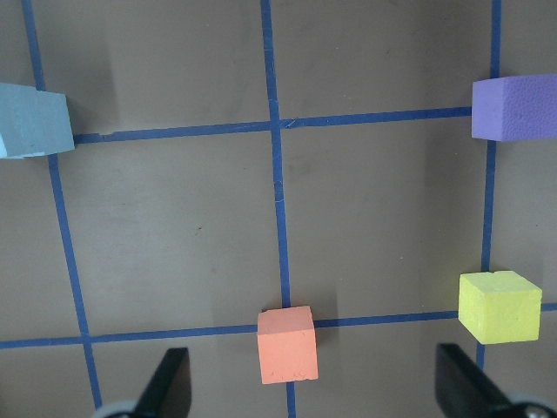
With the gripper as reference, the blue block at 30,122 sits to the left.
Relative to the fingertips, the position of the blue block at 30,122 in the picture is higher.
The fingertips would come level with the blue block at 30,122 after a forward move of 22.0 centimeters.
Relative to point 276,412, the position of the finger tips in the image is higher.
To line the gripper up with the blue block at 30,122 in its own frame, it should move 24.0 centimeters to the left and 11.3 centimeters up.
